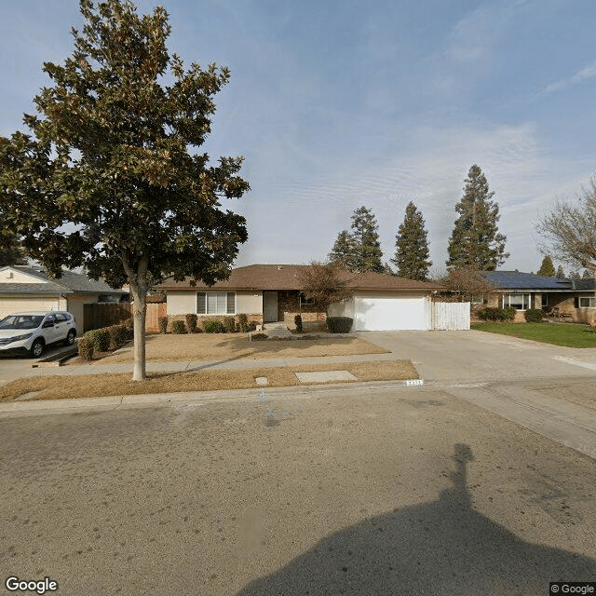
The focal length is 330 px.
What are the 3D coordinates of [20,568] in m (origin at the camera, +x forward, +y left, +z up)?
(2.63, 2.19, -2.14)

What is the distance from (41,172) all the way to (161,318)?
1297 cm

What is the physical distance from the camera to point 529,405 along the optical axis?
262 inches

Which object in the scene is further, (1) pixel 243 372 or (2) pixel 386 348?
(2) pixel 386 348

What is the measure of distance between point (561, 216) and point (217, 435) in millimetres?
23329

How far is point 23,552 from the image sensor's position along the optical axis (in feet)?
9.17

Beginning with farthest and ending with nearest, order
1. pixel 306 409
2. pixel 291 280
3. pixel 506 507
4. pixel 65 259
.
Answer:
pixel 291 280
pixel 65 259
pixel 306 409
pixel 506 507

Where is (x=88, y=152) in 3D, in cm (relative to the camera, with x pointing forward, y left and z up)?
(737, 463, 323)

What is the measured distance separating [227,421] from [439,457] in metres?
3.47

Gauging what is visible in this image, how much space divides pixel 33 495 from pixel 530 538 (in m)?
4.99

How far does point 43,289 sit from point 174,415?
1605cm

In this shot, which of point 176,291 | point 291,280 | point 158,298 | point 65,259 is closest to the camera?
point 65,259

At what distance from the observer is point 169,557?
275 centimetres

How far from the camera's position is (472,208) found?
143 feet

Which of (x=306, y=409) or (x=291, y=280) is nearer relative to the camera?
(x=306, y=409)

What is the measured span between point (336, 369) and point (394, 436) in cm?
467

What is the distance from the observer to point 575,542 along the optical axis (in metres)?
2.85

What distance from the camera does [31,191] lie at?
22.5ft

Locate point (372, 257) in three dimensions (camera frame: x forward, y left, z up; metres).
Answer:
(47.06, -10.48, 5.73)

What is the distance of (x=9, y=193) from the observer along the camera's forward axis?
6.63 metres

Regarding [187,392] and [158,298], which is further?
[158,298]

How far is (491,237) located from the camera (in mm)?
41719

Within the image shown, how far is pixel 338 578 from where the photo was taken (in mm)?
2504
